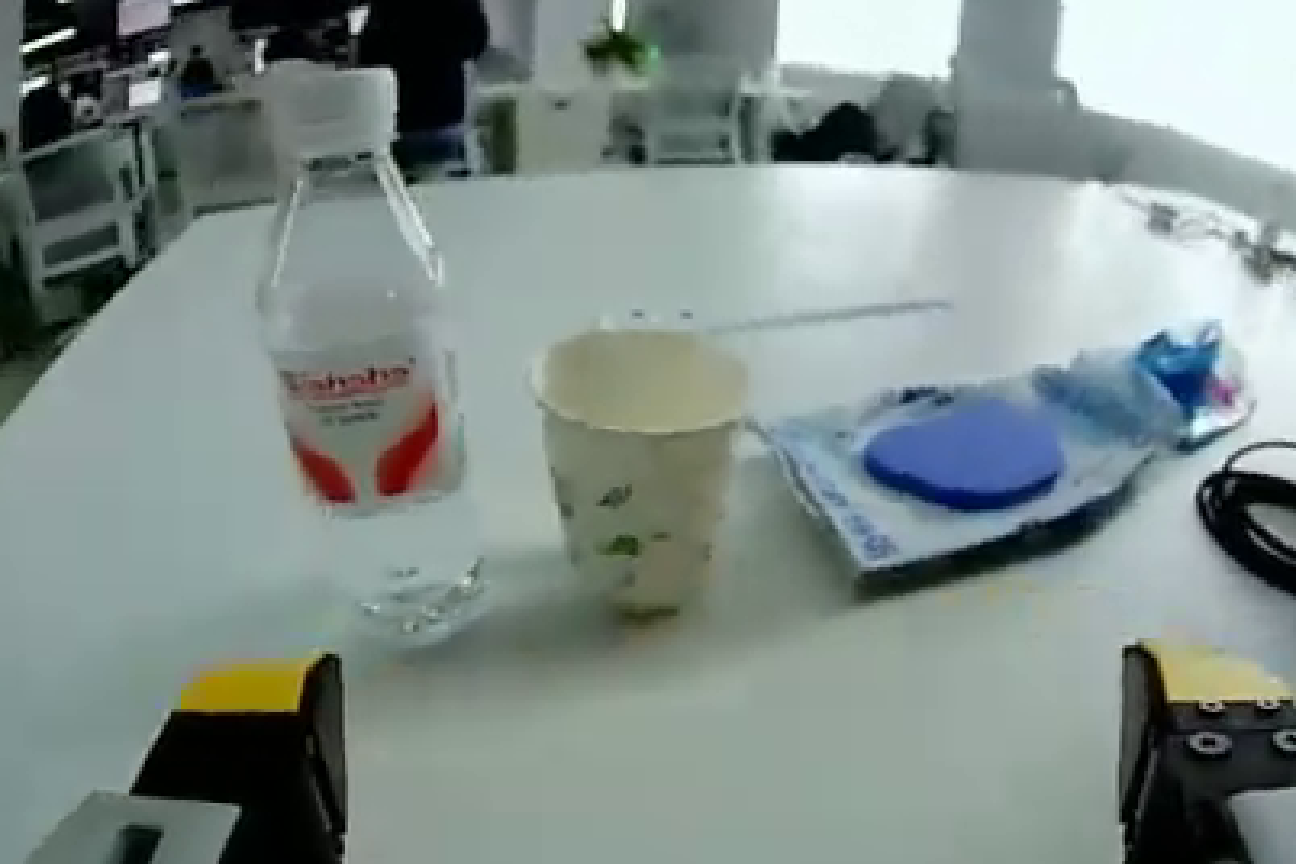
Which one, the red-and-white label seen at <369, 411> or the paper cup seen at <639, 404>, is not the leftmost of the two?

the paper cup

Counting items across the picture from one side, which side, right or left, should you count from for the blue disc seen at <984, 452> to be counted before the red-and-white label seen at <369, 411>?

right

If you number the objects in this photo along a horizontal line so that the blue disc seen at <984, 452> gets a smaller number than the paper cup seen at <639, 404>, do you start counting from the left or right?

right

If a ripple spread out evenly in all directions from the camera, which object would it pass first, the blue disc seen at <984, 452> or the red-and-white label seen at <369, 411>?

the red-and-white label

Would the red-and-white label seen at <369, 411> lead if the red-and-white label seen at <369, 411> and the blue disc seen at <984, 452> got reeled in toward the camera together?

yes

